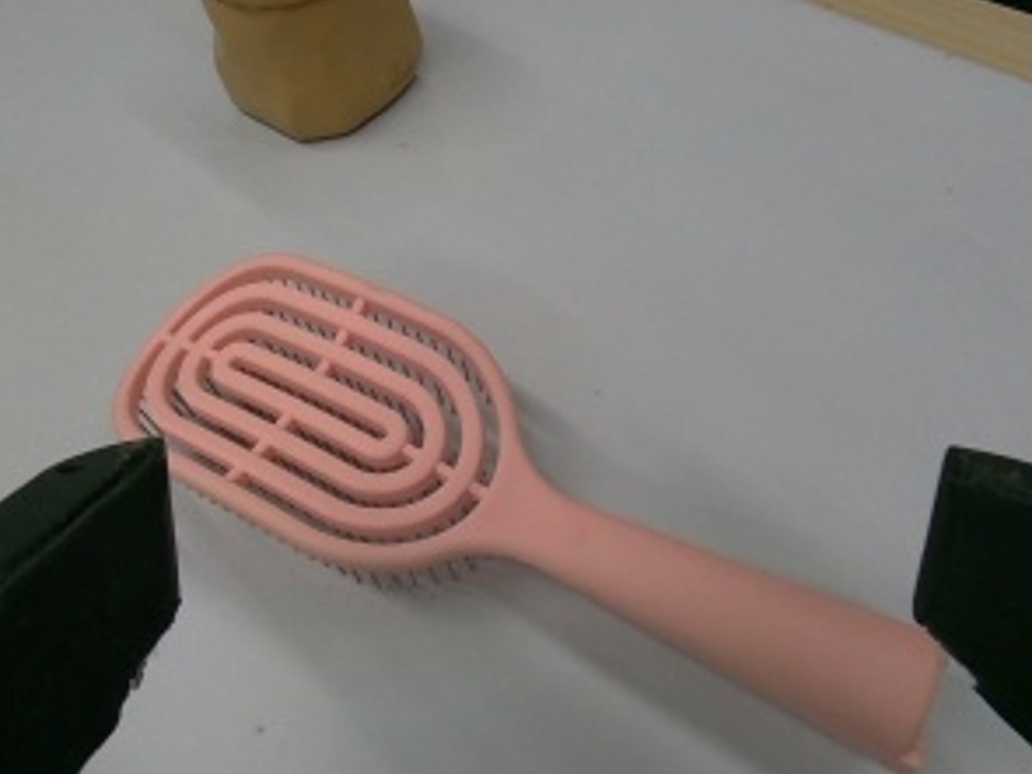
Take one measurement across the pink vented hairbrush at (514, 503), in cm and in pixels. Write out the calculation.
Actual size ≈ 21.3 cm
Edge pixels: (163, 328), (926, 710)
Size in the image = √((926 - 163)² + (710 - 328)²) = 853 px
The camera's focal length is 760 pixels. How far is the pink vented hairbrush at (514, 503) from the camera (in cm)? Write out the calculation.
Depth = focal length · actual size / size in the image = 760 · 21.3 / 853 = 19.0 cm
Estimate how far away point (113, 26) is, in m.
0.372
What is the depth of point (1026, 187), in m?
0.280
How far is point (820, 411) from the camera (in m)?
0.230
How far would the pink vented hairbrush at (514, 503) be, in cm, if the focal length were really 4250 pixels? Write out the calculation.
Depth = focal length · actual size / size in the image = 4250 · 21.3 / 853 = 106.1 cm
